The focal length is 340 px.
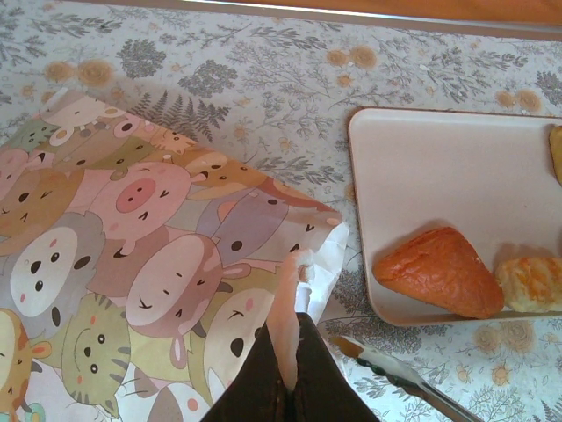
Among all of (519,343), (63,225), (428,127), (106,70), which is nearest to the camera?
(63,225)

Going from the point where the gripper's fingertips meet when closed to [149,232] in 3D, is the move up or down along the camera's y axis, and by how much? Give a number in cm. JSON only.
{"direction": "up", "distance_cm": 2.2}

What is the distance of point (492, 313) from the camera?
36.7cm

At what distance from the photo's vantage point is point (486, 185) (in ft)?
1.463

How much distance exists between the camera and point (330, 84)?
463mm

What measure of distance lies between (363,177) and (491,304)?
7.75 inches

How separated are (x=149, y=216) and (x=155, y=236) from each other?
15 millimetres

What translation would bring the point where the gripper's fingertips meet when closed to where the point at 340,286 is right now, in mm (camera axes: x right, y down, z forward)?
(63, 51, 282)

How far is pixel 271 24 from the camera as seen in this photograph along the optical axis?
19.02 inches

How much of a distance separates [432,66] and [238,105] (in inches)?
11.68

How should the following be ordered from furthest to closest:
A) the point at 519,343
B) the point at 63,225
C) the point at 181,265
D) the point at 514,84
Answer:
the point at 514,84, the point at 519,343, the point at 63,225, the point at 181,265

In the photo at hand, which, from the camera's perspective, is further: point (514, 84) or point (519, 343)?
point (514, 84)

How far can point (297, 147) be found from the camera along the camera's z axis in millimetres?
425

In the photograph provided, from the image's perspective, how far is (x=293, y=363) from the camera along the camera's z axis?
0.064 meters

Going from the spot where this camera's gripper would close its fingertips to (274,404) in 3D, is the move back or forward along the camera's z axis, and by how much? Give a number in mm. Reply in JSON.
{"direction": "back", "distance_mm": 43}

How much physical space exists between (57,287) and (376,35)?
1.688 ft

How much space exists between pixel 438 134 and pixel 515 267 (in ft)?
0.636

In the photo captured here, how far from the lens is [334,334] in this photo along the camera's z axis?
0.360 metres

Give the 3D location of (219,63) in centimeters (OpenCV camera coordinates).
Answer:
(-8.2, -19.2, 44.8)

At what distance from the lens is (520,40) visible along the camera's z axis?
0.548 metres

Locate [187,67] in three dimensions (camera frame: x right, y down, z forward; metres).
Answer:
(-0.121, -0.184, 0.439)

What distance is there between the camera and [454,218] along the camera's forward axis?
0.423 m

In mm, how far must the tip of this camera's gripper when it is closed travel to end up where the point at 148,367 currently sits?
80

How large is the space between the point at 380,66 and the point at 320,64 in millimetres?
90

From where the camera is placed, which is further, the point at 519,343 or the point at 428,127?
the point at 428,127

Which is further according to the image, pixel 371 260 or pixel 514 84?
pixel 514 84

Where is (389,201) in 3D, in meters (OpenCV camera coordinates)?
(0.131, -0.010, 0.417)
